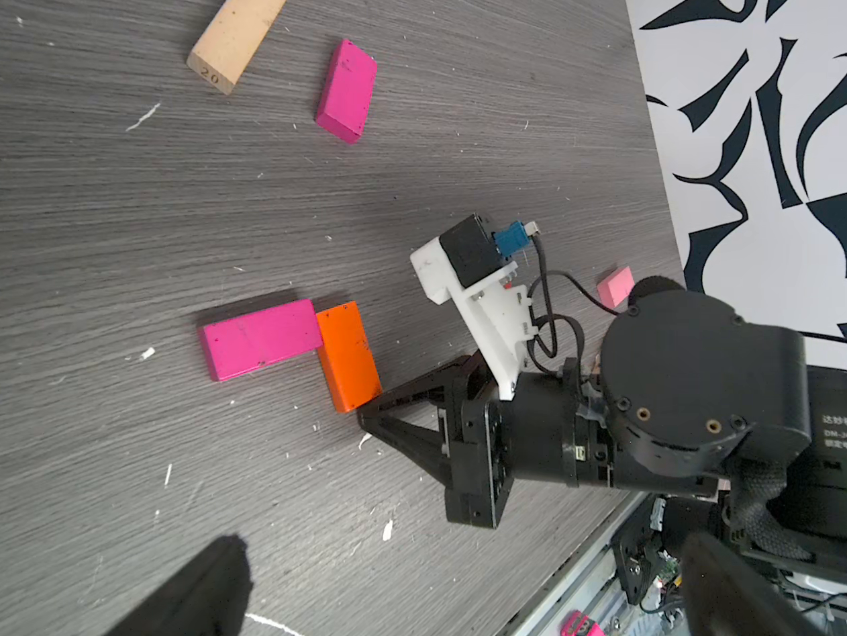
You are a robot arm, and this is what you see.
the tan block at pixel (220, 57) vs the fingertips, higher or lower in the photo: Higher
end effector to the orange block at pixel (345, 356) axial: 7 inches
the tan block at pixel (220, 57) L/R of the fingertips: Left
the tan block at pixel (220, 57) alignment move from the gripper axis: Left 5 inches / up 4 inches
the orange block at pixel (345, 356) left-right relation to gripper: Left
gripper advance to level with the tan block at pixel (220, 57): 9 inches
